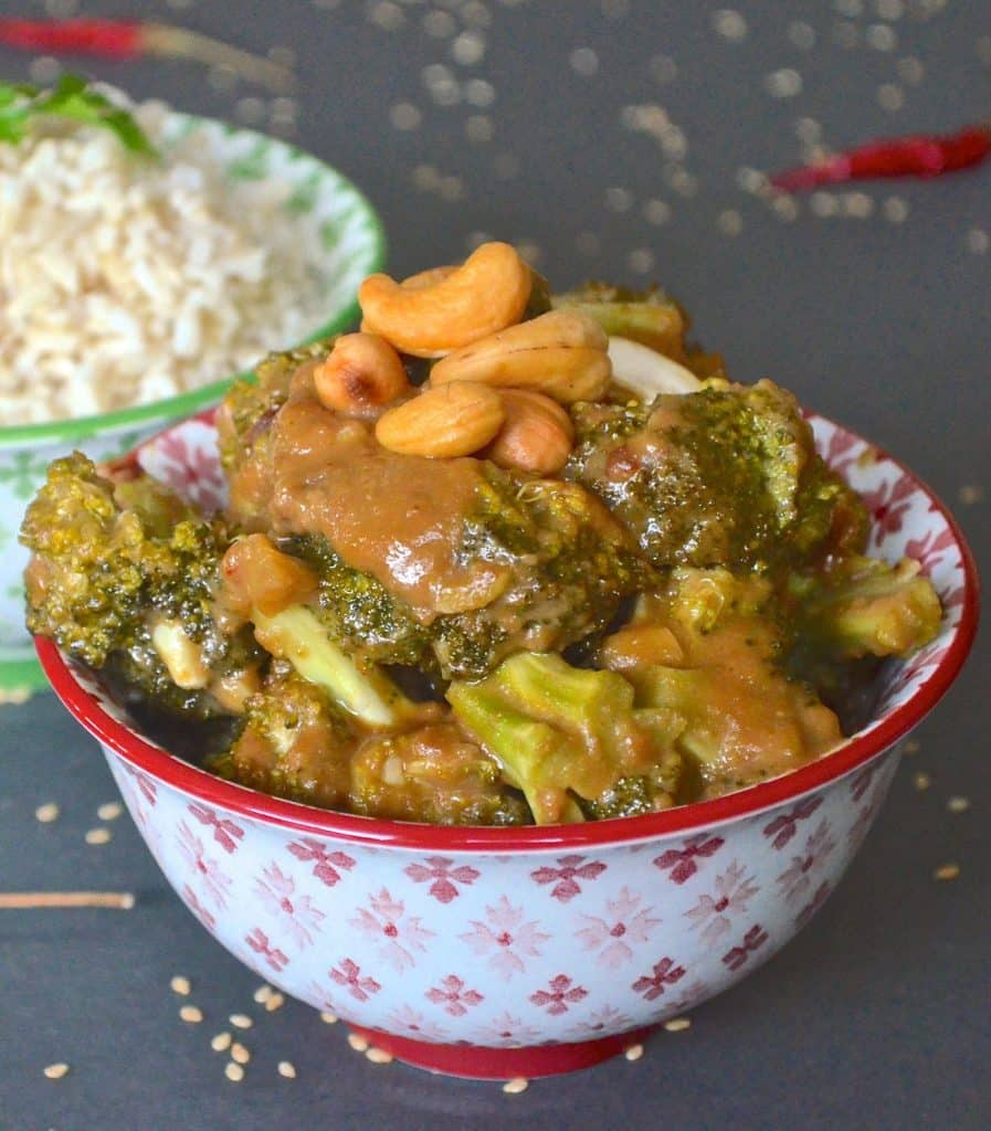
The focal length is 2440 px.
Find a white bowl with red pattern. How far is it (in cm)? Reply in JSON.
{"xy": [526, 891], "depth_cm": 31.5}
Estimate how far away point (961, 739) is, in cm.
43.6
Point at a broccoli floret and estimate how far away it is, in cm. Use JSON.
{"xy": [717, 478], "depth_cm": 33.4}
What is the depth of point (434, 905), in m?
0.318
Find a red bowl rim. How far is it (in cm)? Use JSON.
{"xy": [530, 835], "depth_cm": 30.5}
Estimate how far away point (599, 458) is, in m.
0.332
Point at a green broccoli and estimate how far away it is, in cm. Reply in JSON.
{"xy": [134, 588], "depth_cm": 34.1}
